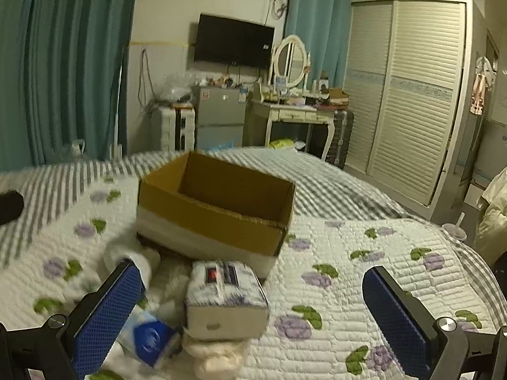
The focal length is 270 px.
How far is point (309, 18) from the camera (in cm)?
223.6
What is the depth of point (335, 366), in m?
0.251
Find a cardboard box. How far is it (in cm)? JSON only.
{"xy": [204, 207], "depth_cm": 33.0}
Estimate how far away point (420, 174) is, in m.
2.040
